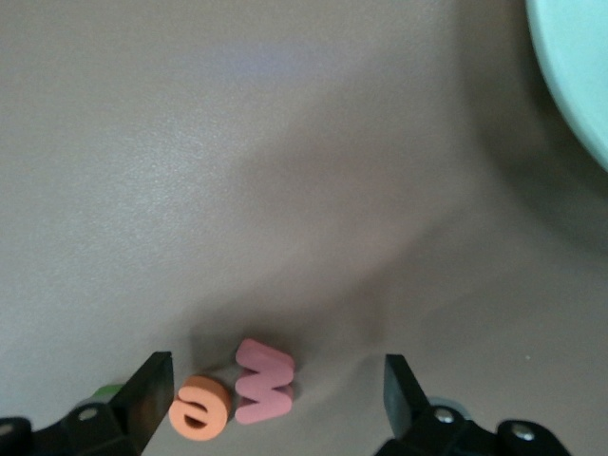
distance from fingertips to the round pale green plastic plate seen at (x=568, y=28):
0.165 metres
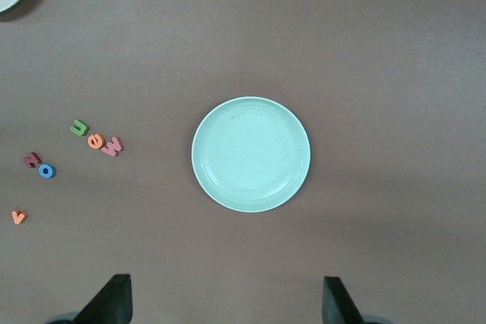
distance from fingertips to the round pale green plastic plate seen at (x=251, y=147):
0.410 metres
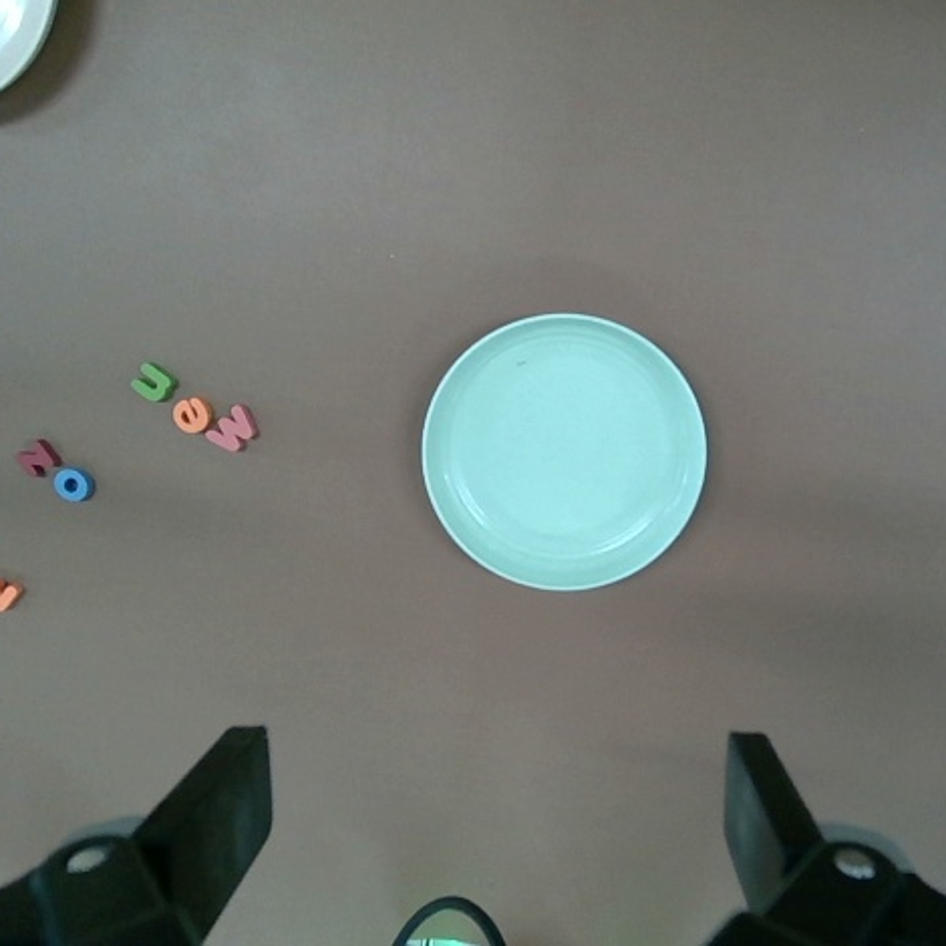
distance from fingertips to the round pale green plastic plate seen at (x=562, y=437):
0.407 metres
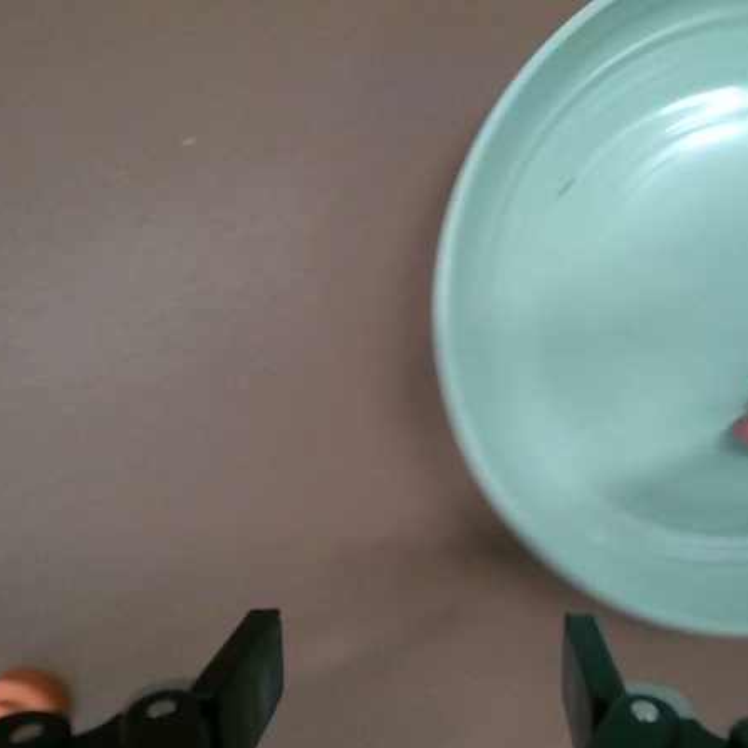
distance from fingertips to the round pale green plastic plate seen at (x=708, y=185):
0.157 metres
